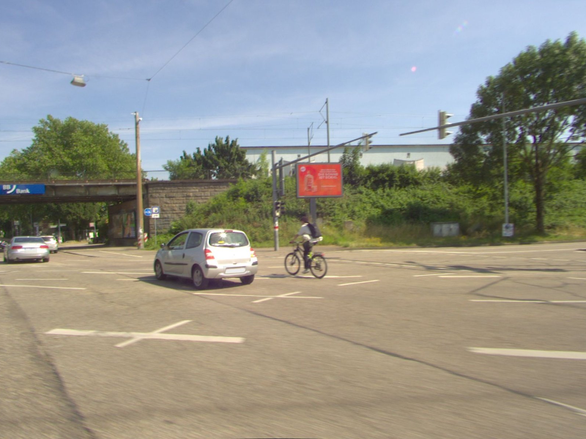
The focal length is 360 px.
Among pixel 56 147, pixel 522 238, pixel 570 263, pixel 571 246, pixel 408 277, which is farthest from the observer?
pixel 56 147

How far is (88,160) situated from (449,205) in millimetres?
58812

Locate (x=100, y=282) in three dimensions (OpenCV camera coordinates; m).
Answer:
(-5.14, 1.63, 9.36)

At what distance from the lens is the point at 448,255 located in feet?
57.0

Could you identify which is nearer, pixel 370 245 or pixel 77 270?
pixel 77 270

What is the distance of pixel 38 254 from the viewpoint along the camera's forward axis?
18.4 metres

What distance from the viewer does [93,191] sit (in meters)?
35.7

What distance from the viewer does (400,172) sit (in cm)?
3710

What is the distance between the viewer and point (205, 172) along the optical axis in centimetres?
5281

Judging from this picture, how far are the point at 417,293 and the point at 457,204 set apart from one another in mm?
28984

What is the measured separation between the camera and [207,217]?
31.9 meters

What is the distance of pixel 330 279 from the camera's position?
1042 cm

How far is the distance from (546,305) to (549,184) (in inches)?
1017

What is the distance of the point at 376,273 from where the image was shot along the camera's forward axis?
11.5 meters

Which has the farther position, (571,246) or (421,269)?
(571,246)

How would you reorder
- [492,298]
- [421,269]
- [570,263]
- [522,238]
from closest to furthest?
1. [492,298]
2. [421,269]
3. [570,263]
4. [522,238]

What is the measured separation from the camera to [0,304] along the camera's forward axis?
6.46 metres

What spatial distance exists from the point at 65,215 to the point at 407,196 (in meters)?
54.7

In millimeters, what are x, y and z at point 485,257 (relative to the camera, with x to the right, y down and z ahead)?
(8334, 1608, 16005)

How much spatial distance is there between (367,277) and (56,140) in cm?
7583

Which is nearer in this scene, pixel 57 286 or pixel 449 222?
pixel 57 286

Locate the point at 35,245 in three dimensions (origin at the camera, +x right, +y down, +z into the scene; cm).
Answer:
(-1360, 133, 1837)

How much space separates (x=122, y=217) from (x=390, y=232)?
2856cm
